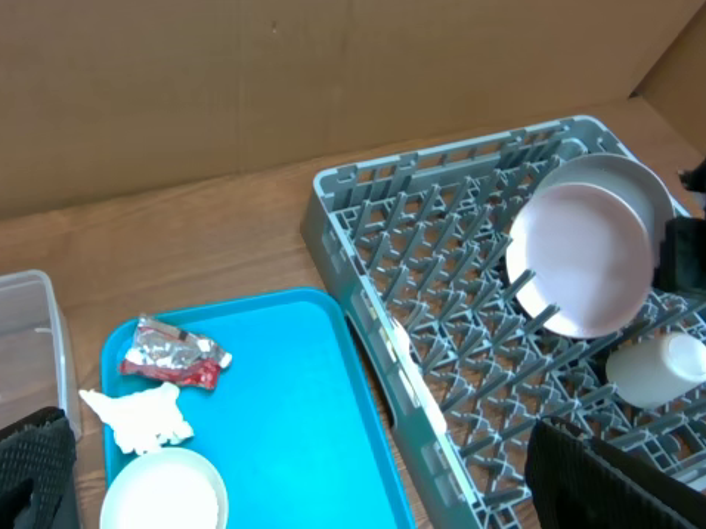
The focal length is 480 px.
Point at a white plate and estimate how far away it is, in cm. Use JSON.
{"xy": [581, 243], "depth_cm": 60.7}
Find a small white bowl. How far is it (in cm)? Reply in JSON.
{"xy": [124, 504], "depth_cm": 48.4}
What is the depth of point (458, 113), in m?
0.82
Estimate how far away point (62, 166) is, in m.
0.64
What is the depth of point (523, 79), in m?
0.81
